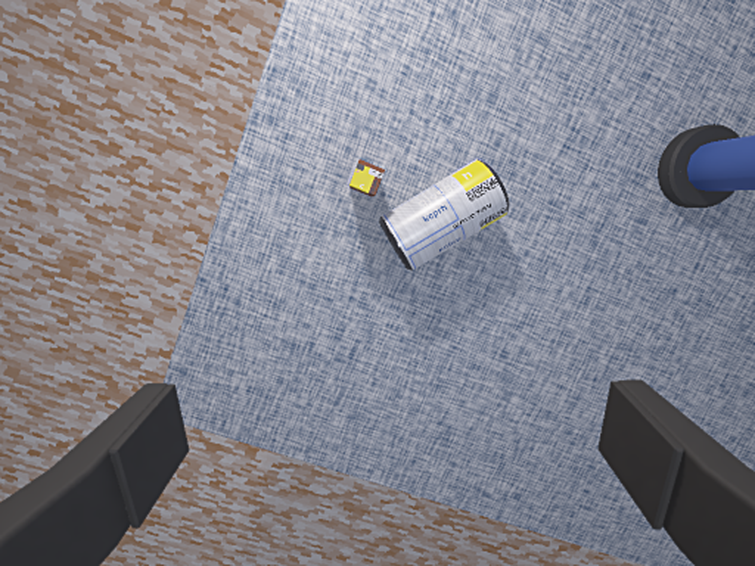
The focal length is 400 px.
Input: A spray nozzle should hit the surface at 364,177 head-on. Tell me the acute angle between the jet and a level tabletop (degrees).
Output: 90
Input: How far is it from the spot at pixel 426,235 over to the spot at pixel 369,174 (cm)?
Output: 8.0
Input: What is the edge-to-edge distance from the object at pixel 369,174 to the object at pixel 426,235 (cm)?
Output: 2.1
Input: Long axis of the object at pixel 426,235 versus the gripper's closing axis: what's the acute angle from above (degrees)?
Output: 29
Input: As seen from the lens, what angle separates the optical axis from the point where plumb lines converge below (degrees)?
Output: 12
